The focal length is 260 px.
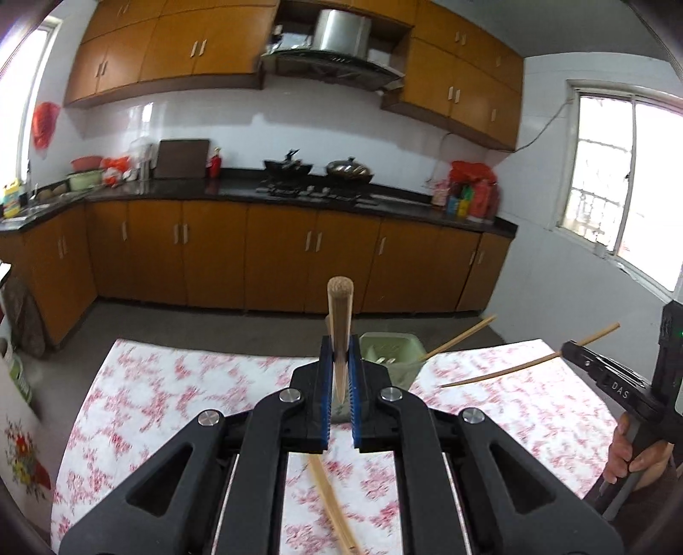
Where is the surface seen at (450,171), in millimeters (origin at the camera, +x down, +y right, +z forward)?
(-892, 929, 1961)

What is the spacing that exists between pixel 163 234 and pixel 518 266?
2445mm

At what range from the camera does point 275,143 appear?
1.656m

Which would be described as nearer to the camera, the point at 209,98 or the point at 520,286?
the point at 209,98

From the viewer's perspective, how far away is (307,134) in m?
1.675

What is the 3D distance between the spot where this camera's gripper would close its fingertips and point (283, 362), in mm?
382

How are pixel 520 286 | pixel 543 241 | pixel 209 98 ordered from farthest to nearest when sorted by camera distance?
pixel 520 286, pixel 543 241, pixel 209 98

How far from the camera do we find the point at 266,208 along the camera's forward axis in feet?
4.307

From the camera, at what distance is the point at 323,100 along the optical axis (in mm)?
1587

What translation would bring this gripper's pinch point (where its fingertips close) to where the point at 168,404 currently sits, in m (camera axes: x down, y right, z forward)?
(0.170, -0.278, 0.191)

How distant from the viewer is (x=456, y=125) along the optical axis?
1617 millimetres

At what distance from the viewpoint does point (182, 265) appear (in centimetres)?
133.3

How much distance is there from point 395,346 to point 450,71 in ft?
6.286

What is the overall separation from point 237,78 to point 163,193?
0.830m

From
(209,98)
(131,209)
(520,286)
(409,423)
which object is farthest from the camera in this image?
(520,286)

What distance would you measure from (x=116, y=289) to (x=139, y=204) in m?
0.627

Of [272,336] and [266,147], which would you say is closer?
[272,336]

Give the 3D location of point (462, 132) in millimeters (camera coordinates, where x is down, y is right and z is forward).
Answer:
(-1183, 996, 1748)

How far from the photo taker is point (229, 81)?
48.41 inches

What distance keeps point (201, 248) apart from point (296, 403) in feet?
4.842

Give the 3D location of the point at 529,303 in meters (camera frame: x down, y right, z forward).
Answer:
(0.194, 1.415, 1.607)

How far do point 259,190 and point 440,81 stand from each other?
141.8 centimetres

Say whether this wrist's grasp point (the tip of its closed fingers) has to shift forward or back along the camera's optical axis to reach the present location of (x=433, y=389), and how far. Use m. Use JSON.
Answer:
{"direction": "forward", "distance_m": 0.345}

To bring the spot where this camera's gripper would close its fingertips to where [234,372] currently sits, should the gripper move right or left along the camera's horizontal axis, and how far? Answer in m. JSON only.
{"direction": "left", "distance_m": 0.190}

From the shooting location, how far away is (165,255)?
1278 mm

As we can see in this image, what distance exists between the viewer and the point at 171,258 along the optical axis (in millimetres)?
1297

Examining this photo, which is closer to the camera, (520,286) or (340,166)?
(340,166)
